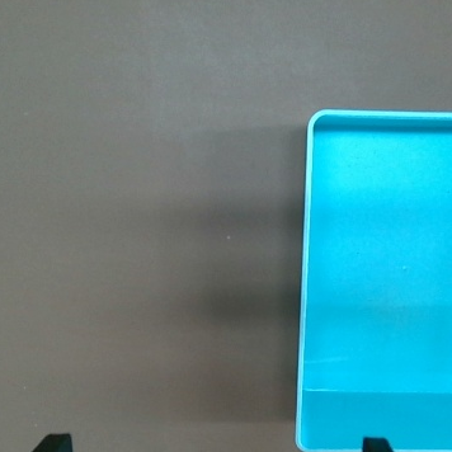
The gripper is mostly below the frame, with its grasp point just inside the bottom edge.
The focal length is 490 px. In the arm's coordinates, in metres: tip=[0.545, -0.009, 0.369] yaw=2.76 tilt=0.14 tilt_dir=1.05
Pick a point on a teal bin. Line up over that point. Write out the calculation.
Teal bin: pixel (447, 217)
Where the gripper would land: (247, 239)
Error right in the image ≈ 0.211 m
Error up in the image ≈ 0.021 m
Image right, in the arm's axes = (cos(yaw), sin(yaw)) = (cos(2.76), sin(2.76)) = (-0.928, 0.372)
Image up, in the arm's axes = (-sin(yaw), cos(yaw)) = (-0.372, -0.928)
Move = error right * image right + error up * image up = 0.211 * (-0.928, 0.372) + 0.021 * (-0.372, -0.928) = (-0.204, 0.059) m
Goal = tip + move = (0.545, -0.009) + (-0.204, 0.059) = (0.341, 0.050) m
Length of the move = sqrt((-0.204)^2 + 0.059^2) = 0.212 m
Already lined up (within 0.02 m)? 0.212 >= 0.02, so no
